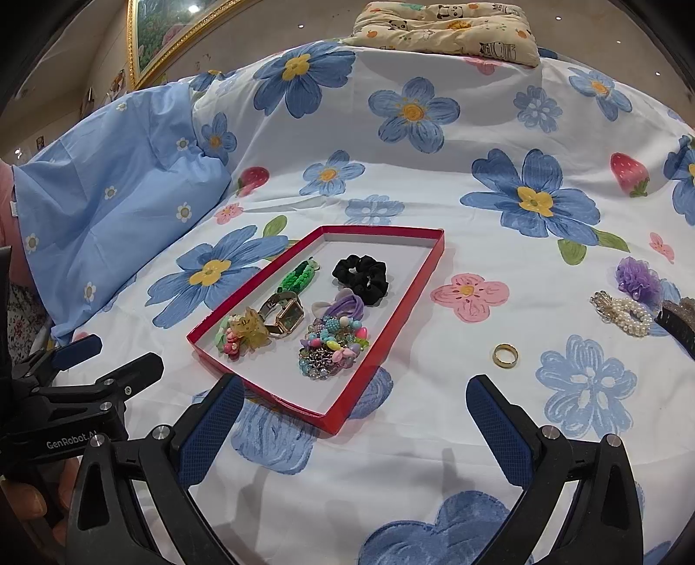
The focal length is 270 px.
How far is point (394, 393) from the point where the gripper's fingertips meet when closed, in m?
0.080

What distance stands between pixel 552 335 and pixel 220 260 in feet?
1.657

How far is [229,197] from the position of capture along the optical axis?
0.651m

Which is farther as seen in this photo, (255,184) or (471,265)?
(255,184)

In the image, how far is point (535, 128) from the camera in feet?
1.189

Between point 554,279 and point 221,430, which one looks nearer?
point 221,430

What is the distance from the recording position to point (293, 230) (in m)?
0.472

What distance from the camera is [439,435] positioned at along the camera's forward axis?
0.156 metres

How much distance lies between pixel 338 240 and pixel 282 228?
5.12 inches

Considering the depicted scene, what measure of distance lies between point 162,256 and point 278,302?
40.4cm

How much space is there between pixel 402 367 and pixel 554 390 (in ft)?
0.429

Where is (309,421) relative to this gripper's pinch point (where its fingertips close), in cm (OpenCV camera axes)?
(-3.3, 5.1, 4.5)

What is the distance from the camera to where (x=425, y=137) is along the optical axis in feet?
1.457

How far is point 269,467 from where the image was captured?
14.8 cm

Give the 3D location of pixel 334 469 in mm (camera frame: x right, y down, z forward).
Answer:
(-12, 108, 144)

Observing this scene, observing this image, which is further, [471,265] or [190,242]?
[190,242]

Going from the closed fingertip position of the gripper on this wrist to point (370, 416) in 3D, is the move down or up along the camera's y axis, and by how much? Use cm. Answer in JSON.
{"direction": "down", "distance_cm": 4.9}

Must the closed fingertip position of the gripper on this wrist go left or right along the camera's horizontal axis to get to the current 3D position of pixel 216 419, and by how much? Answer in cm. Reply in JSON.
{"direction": "left", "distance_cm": 5.1}

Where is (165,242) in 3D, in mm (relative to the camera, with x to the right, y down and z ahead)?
(-456, -135, 523)

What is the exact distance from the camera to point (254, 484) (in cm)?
13.3

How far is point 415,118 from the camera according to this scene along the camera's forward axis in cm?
43.3

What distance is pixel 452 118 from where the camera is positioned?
41.6cm

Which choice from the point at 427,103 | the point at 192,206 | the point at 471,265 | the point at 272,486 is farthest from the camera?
the point at 192,206

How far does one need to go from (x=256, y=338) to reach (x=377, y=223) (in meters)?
0.287

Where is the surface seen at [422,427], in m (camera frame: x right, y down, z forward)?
(0.048, 0.089, 0.165)

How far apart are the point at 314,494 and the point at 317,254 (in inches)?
13.25

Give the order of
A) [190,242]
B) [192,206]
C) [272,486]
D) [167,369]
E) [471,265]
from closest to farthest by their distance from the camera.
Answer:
[272,486]
[167,369]
[471,265]
[190,242]
[192,206]
